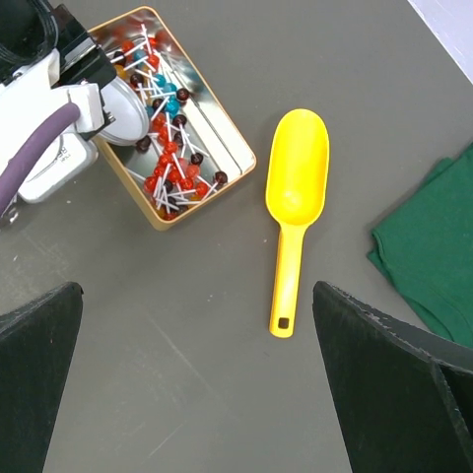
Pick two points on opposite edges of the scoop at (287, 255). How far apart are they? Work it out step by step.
Physical size ≈ 23.1 cm
Endpoints: (279, 337), (304, 109)
Size in pixels = √((304 − 279)² + (337 − 109)²) = 229 px
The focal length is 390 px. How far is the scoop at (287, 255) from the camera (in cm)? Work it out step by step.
Distance from the camera = focal length × physical size / size in pixels = 390 × 23.1 / 229 = 39.3 cm
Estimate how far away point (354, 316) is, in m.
0.111
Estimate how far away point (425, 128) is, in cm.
48.8
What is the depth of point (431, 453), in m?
0.074
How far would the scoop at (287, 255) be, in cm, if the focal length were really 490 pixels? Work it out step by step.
Distance from the camera = focal length × physical size / size in pixels = 490 × 23.1 / 229 = 49.4 cm
